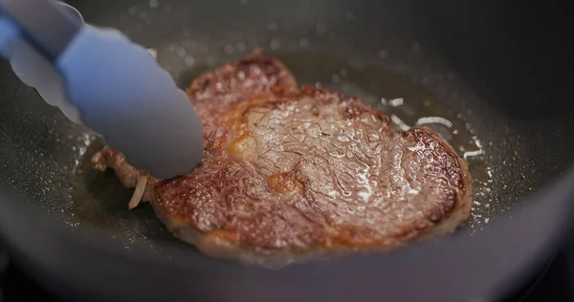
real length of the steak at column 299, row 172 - 7.9in
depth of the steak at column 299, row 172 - 19.4in
